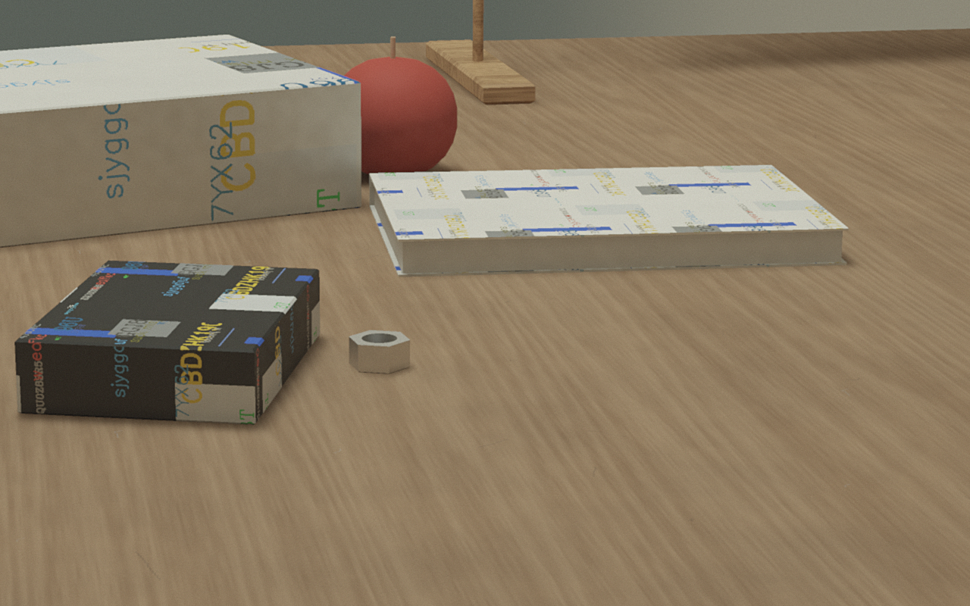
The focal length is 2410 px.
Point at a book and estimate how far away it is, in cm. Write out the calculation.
Position in the image: (600, 220)
Edges: (377, 225), (832, 215)
Apparent size = √((832 - 377)² + (225 - 215)²) = 455 px
True size ≈ 19.8 cm
Depth = focal length × true size / apparent size = 2410 × 19.8 / 455 = 104.9 cm
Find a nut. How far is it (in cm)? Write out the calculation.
Position in the image: (379, 351)
Edges: (349, 352), (409, 352)
Apparent size = 409 - 349 = 60 px
True size ≈ 2.1 cm
Depth = focal length × true size / apparent size = 2410 × 2.1 / 60 = 84.3 cm
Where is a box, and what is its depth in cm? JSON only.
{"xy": [170, 342], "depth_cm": 79.2}
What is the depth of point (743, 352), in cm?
87.8
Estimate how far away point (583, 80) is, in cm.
143.1
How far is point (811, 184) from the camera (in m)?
1.157
